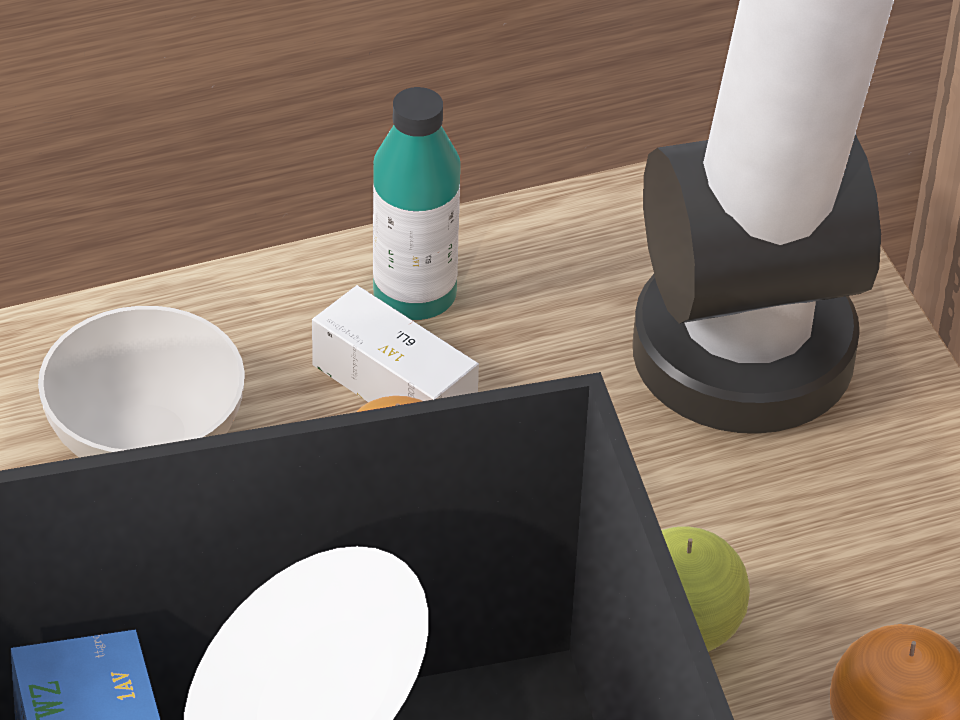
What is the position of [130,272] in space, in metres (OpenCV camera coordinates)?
(-0.338, -0.085, 2.991)

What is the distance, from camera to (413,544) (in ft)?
5.419

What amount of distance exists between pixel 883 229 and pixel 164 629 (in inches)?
60.82

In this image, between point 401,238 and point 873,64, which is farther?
point 401,238

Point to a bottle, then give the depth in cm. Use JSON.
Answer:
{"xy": [416, 209], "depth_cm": 186.8}

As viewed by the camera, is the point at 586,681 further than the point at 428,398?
No

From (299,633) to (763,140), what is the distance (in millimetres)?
390

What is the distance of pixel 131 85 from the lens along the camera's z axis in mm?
3182

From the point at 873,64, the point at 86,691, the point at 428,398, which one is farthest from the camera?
the point at 428,398

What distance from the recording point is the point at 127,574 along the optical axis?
5.288ft

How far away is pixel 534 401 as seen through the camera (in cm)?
159.4

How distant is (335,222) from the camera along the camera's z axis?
3.047m

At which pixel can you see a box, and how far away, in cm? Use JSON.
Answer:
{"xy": [386, 352], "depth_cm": 185.8}

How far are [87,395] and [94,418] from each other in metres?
0.015

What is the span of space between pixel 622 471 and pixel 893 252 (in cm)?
152.9

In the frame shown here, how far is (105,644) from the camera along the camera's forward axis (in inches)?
62.02

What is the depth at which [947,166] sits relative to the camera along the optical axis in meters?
2.128

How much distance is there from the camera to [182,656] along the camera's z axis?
1.671 meters

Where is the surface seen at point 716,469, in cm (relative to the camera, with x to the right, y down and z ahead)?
(14.2, 6.6, 185.5)
